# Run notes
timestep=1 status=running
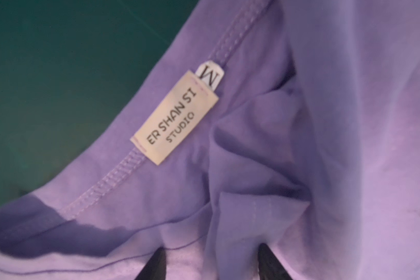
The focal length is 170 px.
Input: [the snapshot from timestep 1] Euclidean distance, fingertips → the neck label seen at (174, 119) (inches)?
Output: 3 inches
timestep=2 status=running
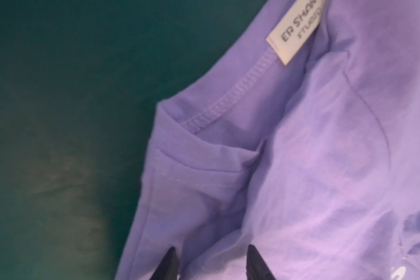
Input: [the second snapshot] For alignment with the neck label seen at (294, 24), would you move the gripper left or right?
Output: right
